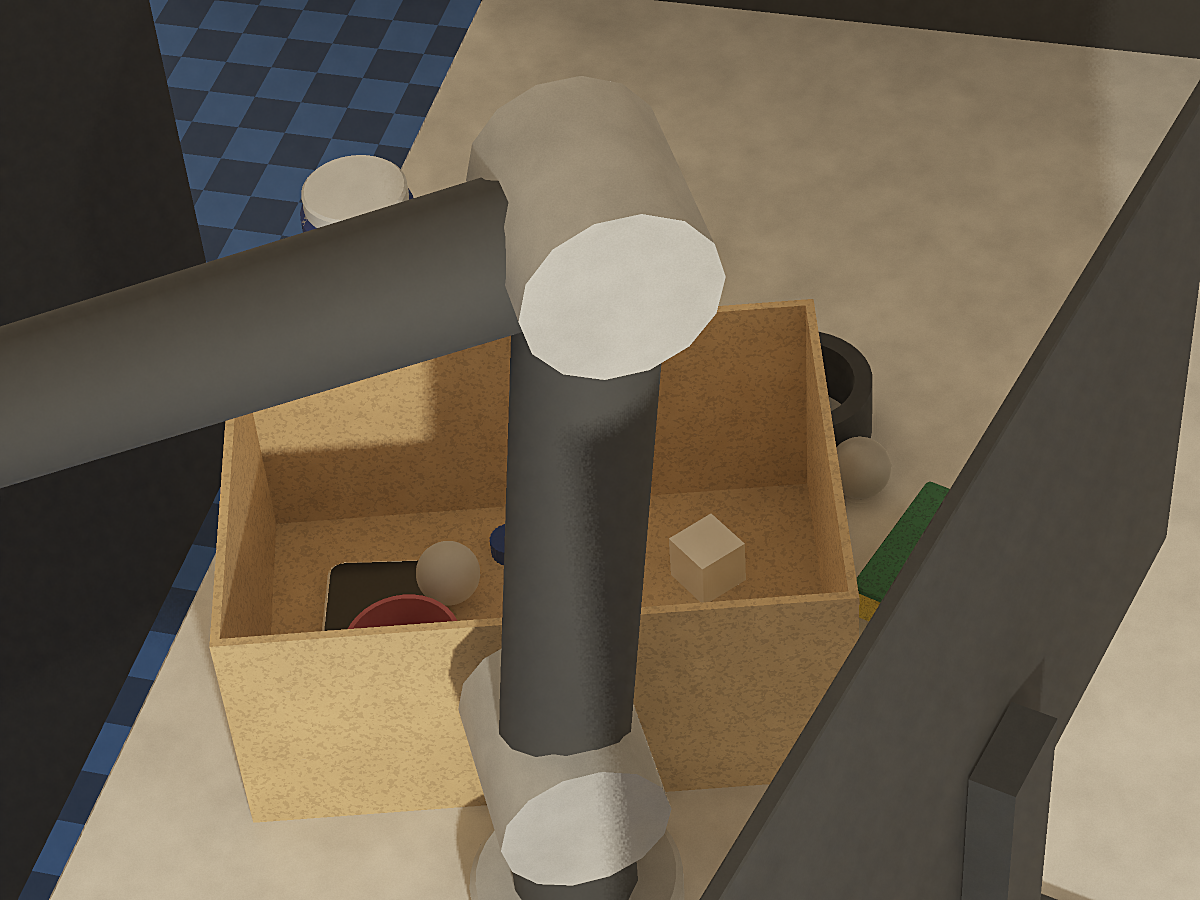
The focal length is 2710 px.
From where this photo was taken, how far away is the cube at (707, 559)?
About 178 cm

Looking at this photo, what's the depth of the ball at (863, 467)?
About 184 cm

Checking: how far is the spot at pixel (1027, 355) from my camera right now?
About 196 cm

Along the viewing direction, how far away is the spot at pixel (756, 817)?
About 106 cm

